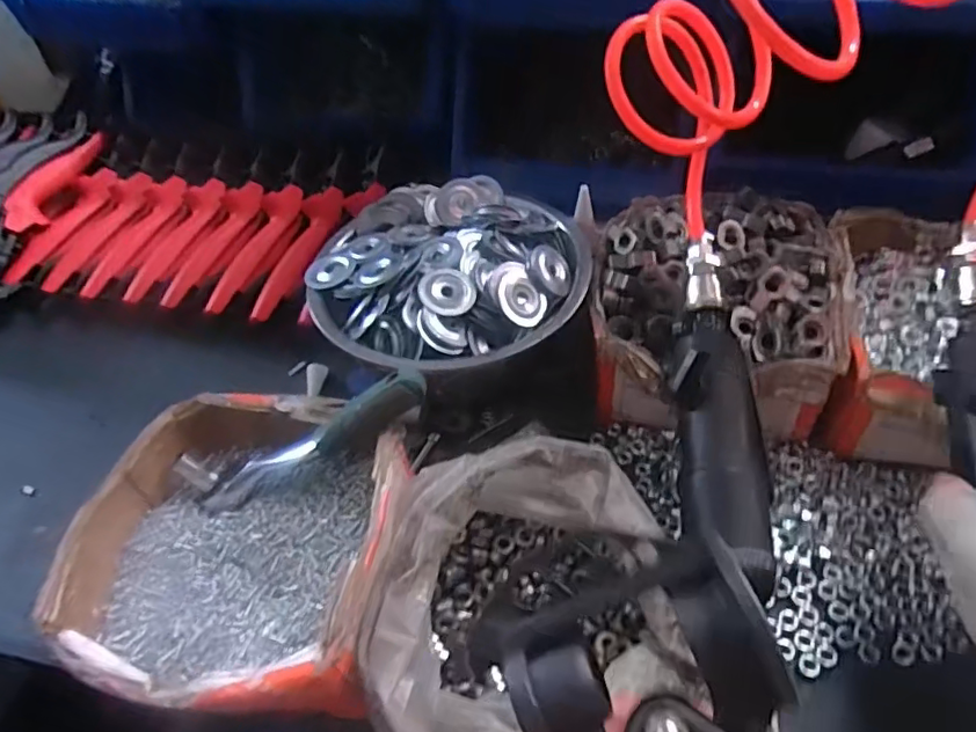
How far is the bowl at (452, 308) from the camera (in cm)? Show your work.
Edges: (304, 302), (590, 302)
Real span: about 19.9 cm
Apparent span = 590 - 304 = 286 px
Focal length: about 660 px
Distance from the camera = focal length * real span / apparent span = 660 * 19.9 / 286 = 45.9 cm
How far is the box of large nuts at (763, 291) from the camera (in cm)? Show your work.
Edges: (594, 312), (855, 312)
Real span: about 16.8 cm
Apparent span = 855 - 594 = 261 px
Distance from the camera = focal length * real span / apparent span = 660 * 16.8 / 261 = 42.5 cm
